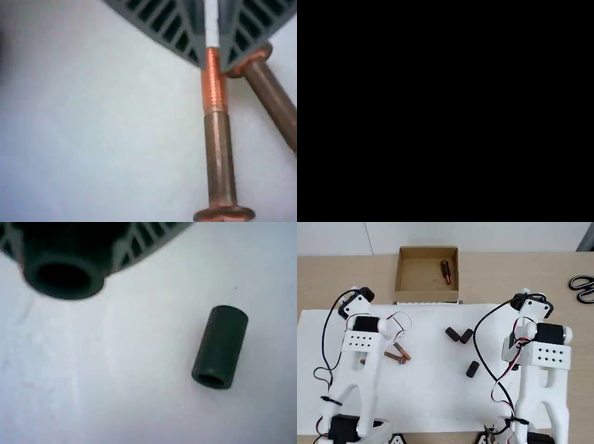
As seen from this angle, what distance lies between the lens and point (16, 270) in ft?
0.83

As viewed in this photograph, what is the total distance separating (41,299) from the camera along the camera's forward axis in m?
0.25

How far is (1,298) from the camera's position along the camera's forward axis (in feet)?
0.81

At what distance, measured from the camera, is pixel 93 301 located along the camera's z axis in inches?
10.37

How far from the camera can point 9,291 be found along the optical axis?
24.8 cm
